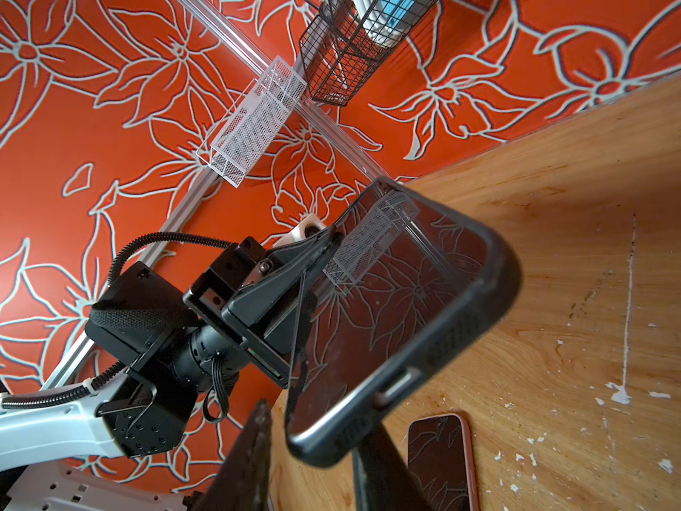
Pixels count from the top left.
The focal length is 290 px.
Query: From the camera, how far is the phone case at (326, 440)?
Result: Looks like 6.9 cm.
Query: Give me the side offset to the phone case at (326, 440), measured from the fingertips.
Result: That's 0.3 cm right.
